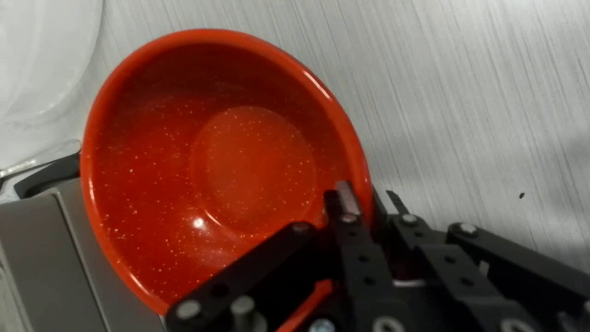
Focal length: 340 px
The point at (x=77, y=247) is 0.046 m above the table.
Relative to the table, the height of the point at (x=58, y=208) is 0.048 m.
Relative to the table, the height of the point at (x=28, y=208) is 0.066 m.
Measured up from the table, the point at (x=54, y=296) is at 0.069 m.
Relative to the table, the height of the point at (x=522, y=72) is 0.000 m.
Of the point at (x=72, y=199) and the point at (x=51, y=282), the point at (x=51, y=282) is higher.
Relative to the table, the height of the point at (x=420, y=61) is 0.000 m.
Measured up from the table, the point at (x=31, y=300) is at 0.082 m.
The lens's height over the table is 0.202 m.
